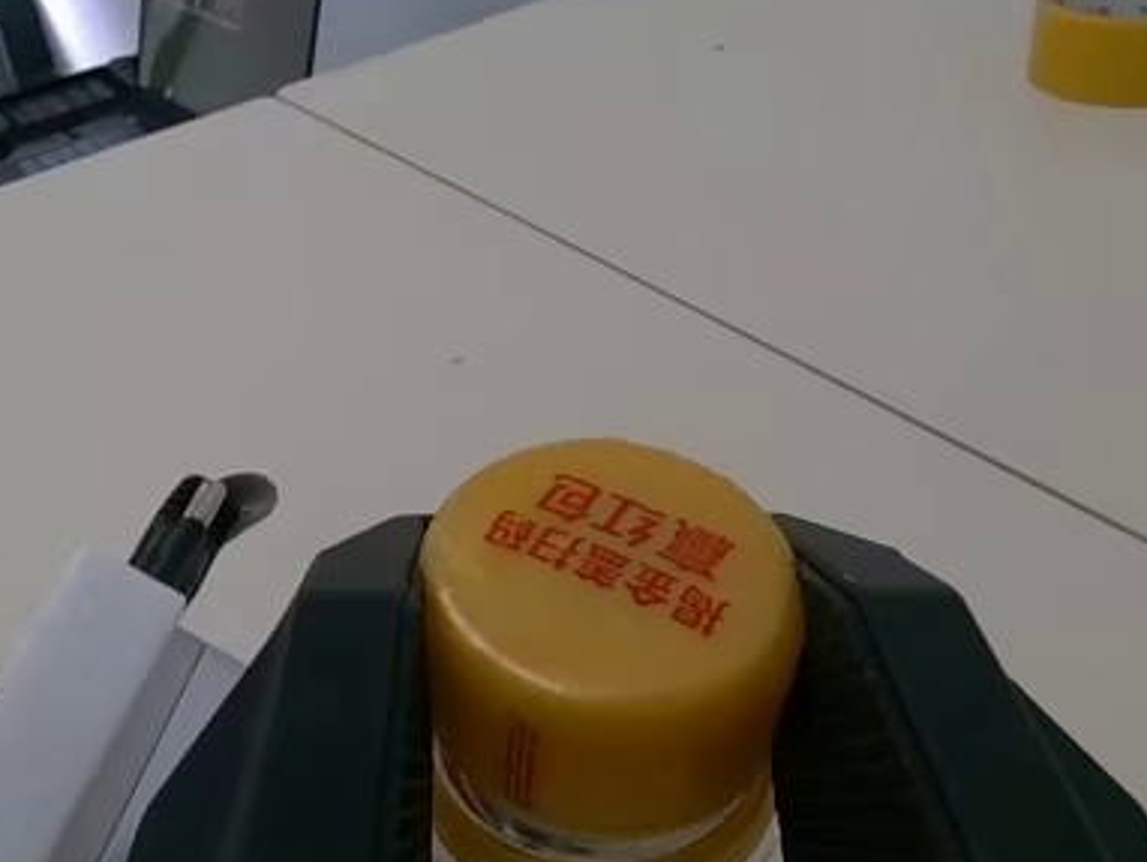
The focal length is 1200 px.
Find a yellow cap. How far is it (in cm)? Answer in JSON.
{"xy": [614, 605], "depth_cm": 7.9}
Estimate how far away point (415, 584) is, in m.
0.081
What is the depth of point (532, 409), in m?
0.385
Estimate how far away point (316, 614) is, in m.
0.075
